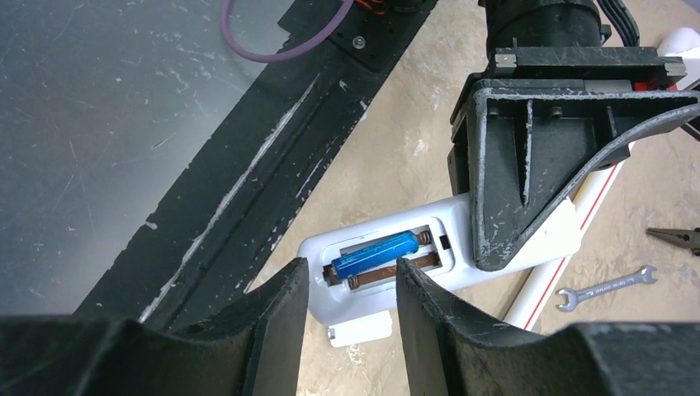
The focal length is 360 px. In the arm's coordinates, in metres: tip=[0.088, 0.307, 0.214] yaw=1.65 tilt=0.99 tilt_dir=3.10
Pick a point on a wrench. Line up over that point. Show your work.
Wrench: at (577, 296)
Where the gripper would land: (344, 265)
Offset right in the picture ≈ 0.283 m
Offset up in the picture ≈ -0.035 m
Picture right, in the arm's axes = (cos(yaw), sin(yaw)) = (cos(1.65), sin(1.65)) = (-0.079, 0.997)
Picture up, in the arm's axes = (-sin(yaw), cos(yaw)) = (-0.997, -0.079)
Move = offset right × picture right + offset up × picture up = 0.283 × (-0.079, 0.997) + (-0.035) × (-0.997, -0.079) = (0.013, 0.285) m
New position = tip + move = (0.088, 0.307) + (0.013, 0.285) = (0.101, 0.592) m
Distance to move = √(0.013² + 0.285²) = 0.285 m
Lined up to begin with (within 0.02 m)? 0.285 ≥ 0.02, so no
